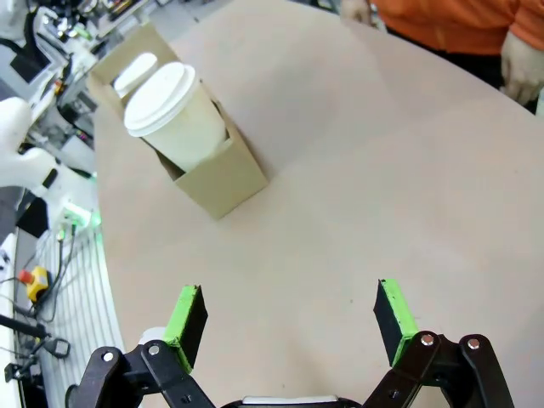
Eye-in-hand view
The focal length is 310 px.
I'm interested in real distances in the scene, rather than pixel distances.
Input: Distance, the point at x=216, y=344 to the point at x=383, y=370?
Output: 7.0 inches.
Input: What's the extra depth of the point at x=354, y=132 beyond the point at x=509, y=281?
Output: 6.0 inches.
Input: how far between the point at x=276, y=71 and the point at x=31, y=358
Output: 33.1 inches.
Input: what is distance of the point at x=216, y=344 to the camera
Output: 12.4 inches.
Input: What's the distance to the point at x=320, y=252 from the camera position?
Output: 12.5 inches.
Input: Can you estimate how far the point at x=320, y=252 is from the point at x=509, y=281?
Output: 7.7 inches.
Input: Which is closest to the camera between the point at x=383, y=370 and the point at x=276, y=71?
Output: The point at x=383, y=370.
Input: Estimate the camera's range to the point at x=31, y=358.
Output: 20.4 inches.
